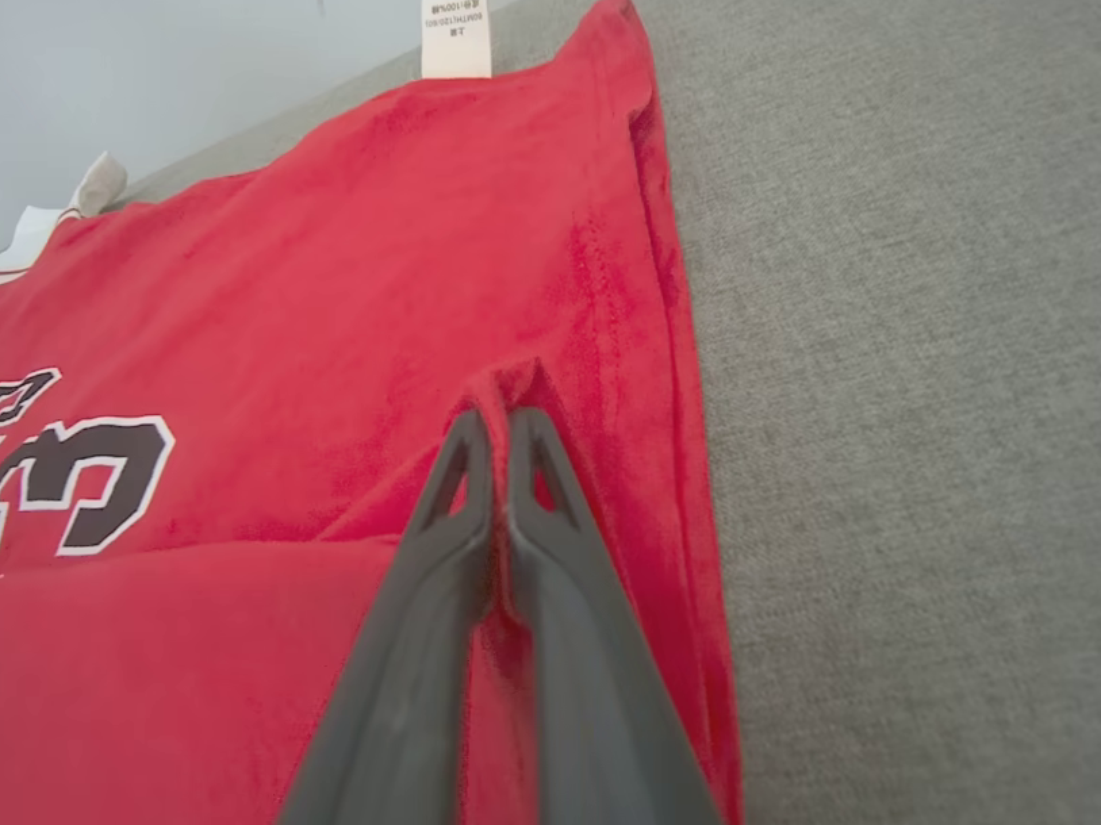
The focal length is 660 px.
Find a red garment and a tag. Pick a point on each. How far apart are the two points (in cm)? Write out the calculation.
Red garment: at (106, 460), depth ≈ 19.8 cm
Tag: at (453, 11), depth ≈ 24.1 cm
Offset in the image plane ≈ 19.1 cm
Depth offset = 24.1 - 19.8 = 4.3 cm
Straight-line distance = √(offset in the image plane² + depth offset²) = √(19.1² + 4.3²) = 19.6 cm
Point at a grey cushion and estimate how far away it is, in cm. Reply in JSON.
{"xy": [1025, 79], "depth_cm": 15.4}
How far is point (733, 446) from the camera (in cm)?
12.9
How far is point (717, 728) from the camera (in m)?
0.103
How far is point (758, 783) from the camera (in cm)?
10.2
